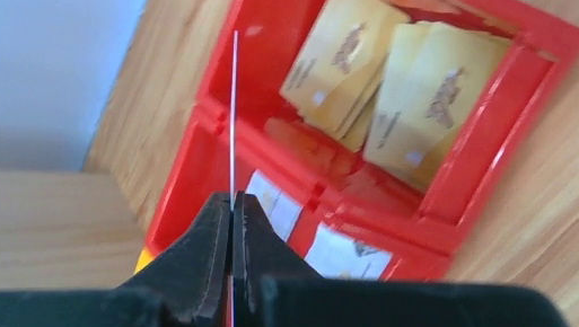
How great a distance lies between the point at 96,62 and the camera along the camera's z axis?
55.4cm

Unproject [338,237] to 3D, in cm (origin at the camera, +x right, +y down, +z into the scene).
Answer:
(3.1, 4.9, 33.1)

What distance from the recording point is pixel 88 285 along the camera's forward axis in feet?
1.353

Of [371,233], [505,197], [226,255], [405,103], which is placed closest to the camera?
[226,255]

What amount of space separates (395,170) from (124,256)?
29.1 centimetres

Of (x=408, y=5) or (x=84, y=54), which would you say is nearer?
(x=408, y=5)

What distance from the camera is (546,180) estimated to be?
10.11 inches

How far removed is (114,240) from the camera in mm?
473

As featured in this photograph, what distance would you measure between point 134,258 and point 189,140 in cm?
19.6

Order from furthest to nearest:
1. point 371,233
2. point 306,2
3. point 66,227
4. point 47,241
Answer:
point 66,227, point 47,241, point 306,2, point 371,233

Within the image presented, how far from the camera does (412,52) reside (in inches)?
11.51

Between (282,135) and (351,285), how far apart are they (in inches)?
10.40

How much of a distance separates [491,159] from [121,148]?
0.416m

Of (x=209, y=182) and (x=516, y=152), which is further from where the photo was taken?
(x=209, y=182)

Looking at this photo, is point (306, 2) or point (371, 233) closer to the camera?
point (371, 233)

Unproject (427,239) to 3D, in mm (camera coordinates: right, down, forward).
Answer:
(67, 38, 251)

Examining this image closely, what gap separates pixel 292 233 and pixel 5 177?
30.5 cm

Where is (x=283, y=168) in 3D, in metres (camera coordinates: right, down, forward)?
(-0.004, 0.003, 0.268)

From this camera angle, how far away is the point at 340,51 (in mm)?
326

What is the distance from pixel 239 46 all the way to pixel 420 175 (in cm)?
14.1

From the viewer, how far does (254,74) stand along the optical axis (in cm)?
34.1

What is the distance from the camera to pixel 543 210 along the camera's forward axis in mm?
258

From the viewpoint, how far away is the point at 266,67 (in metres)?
0.344
